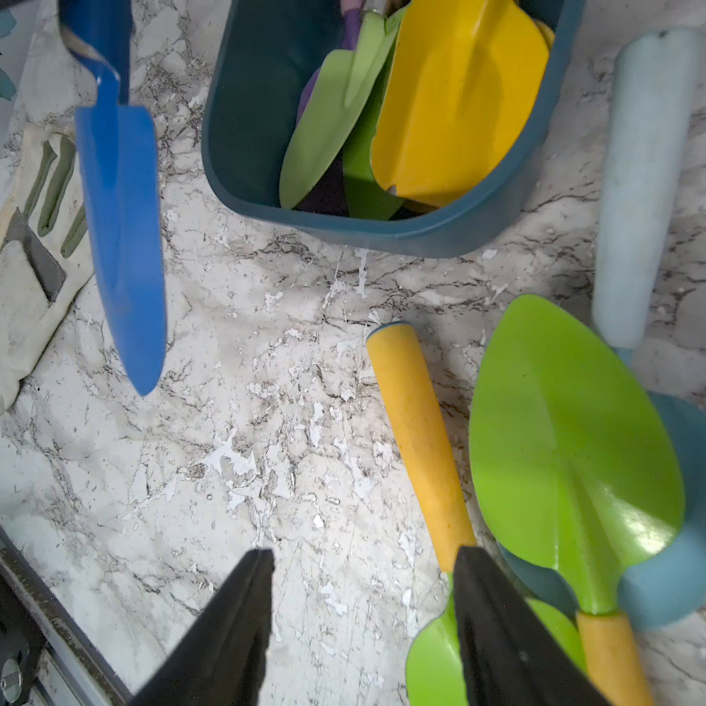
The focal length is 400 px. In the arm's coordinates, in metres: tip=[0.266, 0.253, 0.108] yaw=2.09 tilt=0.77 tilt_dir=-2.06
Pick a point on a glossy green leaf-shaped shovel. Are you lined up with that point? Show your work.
Glossy green leaf-shaped shovel: pixel (576, 469)
Where the gripper would land if lowered vertically: (441, 514)
Offset right in the picture ≈ 0.051 m
Offset up in the picture ≈ 0.018 m
Picture right, in the arm's axes = (cos(yaw), sin(yaw)) = (cos(2.09), sin(2.09)) = (-0.496, 0.868)
Picture up, in the arm's axes = (-sin(yaw), cos(yaw)) = (-0.868, -0.496)
Move = offset right × picture right + offset up × picture up = 0.051 × (-0.496, 0.868) + 0.018 × (-0.868, -0.496) = (-0.041, 0.035) m
New position = tip + move = (0.266, 0.253) + (-0.041, 0.035) = (0.225, 0.288) m
Distance to move = √((-0.041)² + 0.035²) = 0.054 m
Lined up (within 0.02 m)? 0.054 ≥ 0.02, so no
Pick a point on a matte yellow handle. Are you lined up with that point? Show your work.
Matte yellow handle: pixel (392, 344)
Where the gripper would land if lowered vertically: (441, 514)
Offset right in the picture ≈ -0.021 m
Offset up in the picture ≈ 0.068 m
Picture right, in the arm's axes = (cos(yaw), sin(yaw)) = (cos(2.09), sin(2.09)) = (-0.496, 0.868)
Picture up, in the arm's axes = (-sin(yaw), cos(yaw)) = (-0.868, -0.496)
Move = offset right × picture right + offset up × picture up = -0.021 × (-0.496, 0.868) + 0.068 × (-0.868, -0.496) = (-0.049, -0.052) m
New position = tip + move = (0.266, 0.253) + (-0.049, -0.052) = (0.217, 0.201) m
Distance to move = √((-0.049)² + (-0.052)²) = 0.071 m
Lined up (within 0.02 m)? 0.071 ≥ 0.02, so no
